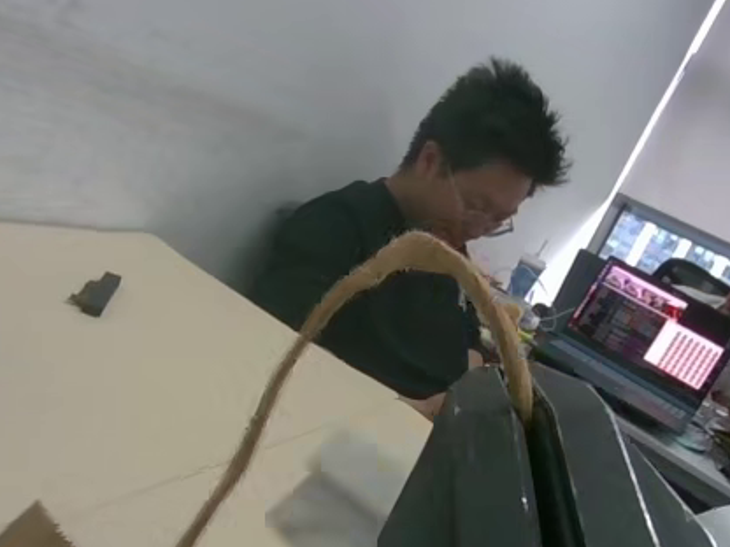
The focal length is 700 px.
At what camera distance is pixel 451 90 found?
1052mm

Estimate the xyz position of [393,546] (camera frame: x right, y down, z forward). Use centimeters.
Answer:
(0.3, 2.6, 6.4)

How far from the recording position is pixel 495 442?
68 mm

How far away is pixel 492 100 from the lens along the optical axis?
3.266 feet

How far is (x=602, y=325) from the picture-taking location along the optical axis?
4.735 feet

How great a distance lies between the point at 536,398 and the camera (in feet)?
0.255

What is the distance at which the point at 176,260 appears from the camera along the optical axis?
0.905 metres

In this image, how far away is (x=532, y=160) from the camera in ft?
3.318

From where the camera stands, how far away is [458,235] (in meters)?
1.097

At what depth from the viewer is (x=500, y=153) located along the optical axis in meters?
0.999
